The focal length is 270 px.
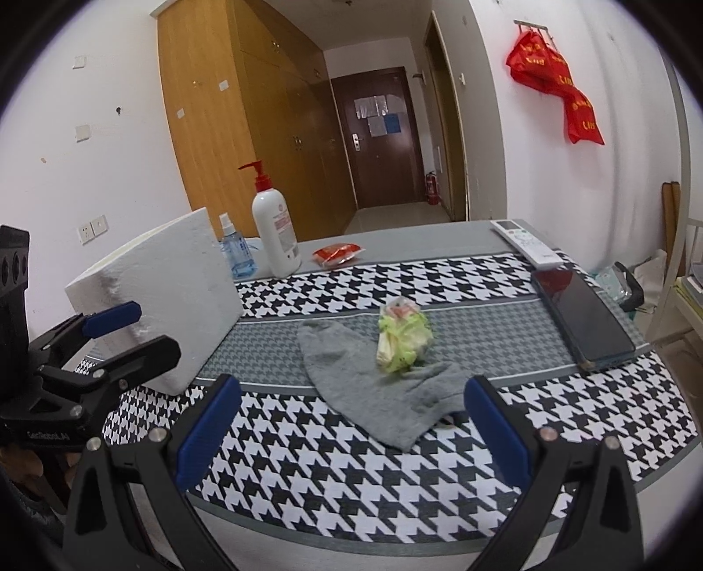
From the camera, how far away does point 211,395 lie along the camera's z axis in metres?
0.088

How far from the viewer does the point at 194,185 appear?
140.0cm

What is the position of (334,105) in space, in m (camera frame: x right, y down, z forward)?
(-0.240, -2.683, 3.030)

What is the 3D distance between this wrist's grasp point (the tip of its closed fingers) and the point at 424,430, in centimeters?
7.9

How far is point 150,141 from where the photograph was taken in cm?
105.2

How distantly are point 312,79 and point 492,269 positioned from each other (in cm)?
307.1

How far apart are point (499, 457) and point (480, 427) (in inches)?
0.71

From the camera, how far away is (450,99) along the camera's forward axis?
1.918 meters

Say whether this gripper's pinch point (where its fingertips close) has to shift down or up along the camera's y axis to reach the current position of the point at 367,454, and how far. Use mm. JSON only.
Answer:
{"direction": "down", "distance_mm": 71}

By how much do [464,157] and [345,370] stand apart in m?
2.040

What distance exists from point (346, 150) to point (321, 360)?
382.6 centimetres

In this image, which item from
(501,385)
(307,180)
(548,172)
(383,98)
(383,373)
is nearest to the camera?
(501,385)

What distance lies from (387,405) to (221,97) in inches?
66.64

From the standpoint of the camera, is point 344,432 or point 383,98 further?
point 383,98

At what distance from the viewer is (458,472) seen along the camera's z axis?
0.447 ft

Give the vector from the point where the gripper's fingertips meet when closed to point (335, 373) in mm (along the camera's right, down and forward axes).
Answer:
(-15, 29, 101)

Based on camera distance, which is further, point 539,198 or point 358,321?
point 539,198

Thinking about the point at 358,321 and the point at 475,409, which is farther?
the point at 358,321

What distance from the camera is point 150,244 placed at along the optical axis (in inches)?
8.27

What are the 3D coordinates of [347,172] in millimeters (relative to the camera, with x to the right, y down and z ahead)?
(-58, -1774, 3497)

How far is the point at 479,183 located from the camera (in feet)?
4.940

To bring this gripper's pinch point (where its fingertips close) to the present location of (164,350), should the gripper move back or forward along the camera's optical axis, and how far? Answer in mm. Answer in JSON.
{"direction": "back", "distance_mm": 20}

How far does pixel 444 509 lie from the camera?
11.7cm

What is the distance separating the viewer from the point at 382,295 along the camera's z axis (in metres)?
0.334

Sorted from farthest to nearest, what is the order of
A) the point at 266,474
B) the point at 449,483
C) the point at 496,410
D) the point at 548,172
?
the point at 548,172
the point at 266,474
the point at 449,483
the point at 496,410

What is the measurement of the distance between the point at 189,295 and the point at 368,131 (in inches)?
148.18

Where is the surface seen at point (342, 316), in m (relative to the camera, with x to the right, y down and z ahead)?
(-0.010, 0.020, 0.314)
